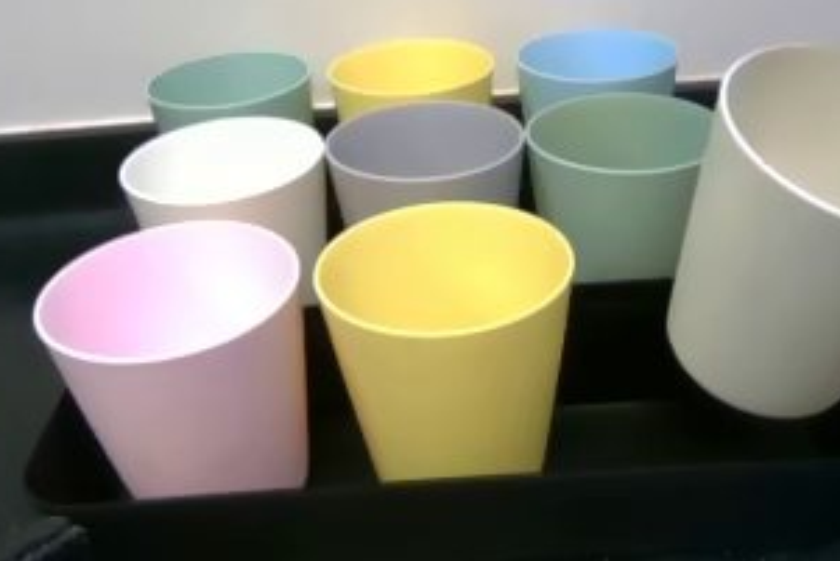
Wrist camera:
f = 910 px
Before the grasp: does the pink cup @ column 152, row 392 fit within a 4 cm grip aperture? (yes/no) No
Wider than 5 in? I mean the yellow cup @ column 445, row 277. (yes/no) No
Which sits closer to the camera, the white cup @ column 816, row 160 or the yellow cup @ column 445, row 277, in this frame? The white cup
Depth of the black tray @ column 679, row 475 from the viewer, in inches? 9.8 in
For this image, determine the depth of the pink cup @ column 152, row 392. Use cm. 23.7 cm
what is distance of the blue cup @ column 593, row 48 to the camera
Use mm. 430 mm
